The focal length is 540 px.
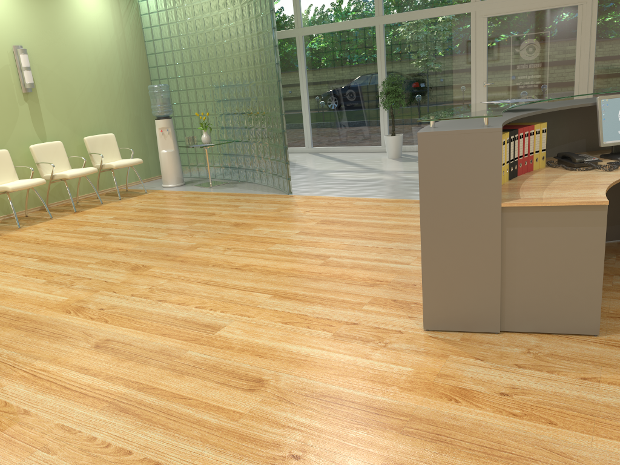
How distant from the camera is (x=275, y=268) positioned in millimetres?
4146

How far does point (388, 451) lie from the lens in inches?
79.7

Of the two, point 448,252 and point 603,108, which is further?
point 603,108

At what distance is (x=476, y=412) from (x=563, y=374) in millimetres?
513

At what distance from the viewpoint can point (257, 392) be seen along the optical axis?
2494 millimetres

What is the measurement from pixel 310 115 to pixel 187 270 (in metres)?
6.80

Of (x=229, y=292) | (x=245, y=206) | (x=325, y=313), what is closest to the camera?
(x=325, y=313)

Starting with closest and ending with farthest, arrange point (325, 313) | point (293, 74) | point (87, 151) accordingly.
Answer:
point (325, 313) → point (87, 151) → point (293, 74)

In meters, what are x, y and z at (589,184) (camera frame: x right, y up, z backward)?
(1.48, 0.25, -2.85)

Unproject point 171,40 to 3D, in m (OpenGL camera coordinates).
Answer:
(-2.14, 2.96, -8.30)

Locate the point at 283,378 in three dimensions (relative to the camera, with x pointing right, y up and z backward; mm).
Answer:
(-127, -704, -2587)

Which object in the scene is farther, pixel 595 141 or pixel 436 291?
pixel 595 141

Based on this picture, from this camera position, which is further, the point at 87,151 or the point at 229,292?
the point at 87,151

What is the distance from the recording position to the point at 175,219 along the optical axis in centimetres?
605

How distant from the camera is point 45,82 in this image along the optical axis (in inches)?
285

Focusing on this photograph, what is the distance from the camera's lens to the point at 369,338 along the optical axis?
2905mm

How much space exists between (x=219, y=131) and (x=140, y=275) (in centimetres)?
435

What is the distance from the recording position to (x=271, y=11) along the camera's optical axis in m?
6.27

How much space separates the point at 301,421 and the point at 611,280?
2293 millimetres

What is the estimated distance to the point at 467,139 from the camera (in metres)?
2.59

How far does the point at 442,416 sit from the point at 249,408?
0.83 m

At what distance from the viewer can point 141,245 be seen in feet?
16.8

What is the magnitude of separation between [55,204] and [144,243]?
3.04 m
